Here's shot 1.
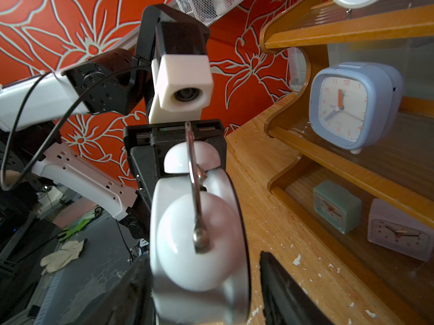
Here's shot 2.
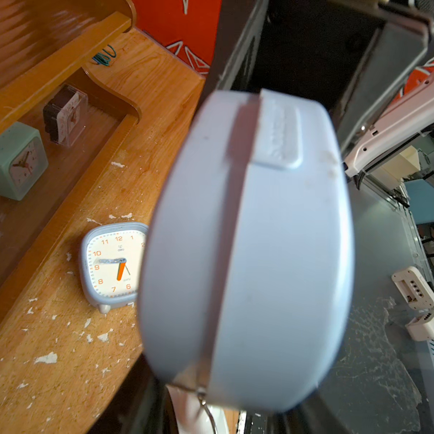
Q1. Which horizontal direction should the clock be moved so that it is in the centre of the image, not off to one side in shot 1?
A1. left

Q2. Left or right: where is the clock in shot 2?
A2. left

